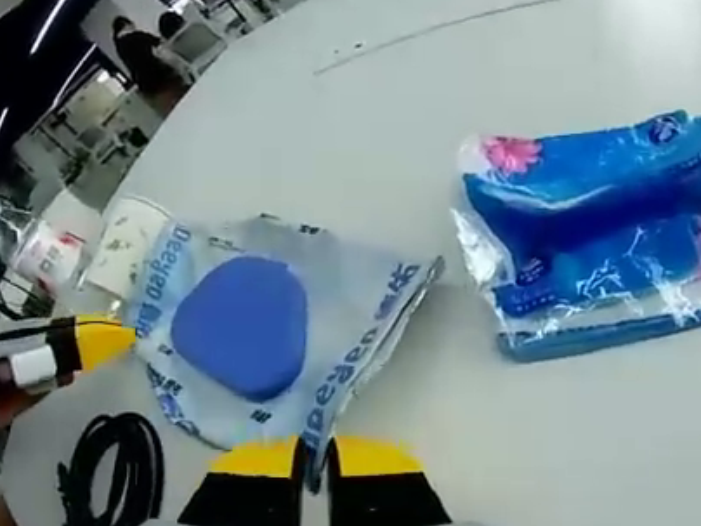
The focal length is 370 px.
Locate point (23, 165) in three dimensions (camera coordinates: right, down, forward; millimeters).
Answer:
(-4354, -1391, 3336)

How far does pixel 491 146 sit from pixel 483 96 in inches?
2.83

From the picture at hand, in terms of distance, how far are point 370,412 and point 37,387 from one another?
0.658ft

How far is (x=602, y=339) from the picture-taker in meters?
0.105

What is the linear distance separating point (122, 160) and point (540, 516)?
186.30 inches

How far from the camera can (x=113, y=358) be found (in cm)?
25.5

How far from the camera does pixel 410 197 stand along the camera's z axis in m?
0.194

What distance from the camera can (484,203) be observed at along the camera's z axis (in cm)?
12.9

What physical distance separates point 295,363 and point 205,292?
0.092m

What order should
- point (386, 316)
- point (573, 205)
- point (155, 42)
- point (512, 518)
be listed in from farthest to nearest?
point (155, 42), point (386, 316), point (573, 205), point (512, 518)

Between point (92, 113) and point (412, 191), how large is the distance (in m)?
5.353

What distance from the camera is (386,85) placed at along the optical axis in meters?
0.281

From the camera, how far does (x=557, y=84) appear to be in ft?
0.611

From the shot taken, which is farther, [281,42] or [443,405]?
[281,42]

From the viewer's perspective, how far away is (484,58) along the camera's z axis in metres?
0.238

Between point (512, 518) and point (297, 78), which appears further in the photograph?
point (297, 78)

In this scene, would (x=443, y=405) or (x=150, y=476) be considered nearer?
(x=443, y=405)

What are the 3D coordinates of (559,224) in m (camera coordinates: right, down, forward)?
(0.078, -0.014, 0.119)

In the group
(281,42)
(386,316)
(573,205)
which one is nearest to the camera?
(573,205)

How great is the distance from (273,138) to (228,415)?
256 mm

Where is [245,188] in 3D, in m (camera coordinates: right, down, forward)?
(-0.088, -0.064, 0.296)

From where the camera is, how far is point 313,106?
0.325 meters

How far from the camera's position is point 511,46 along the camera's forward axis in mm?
233
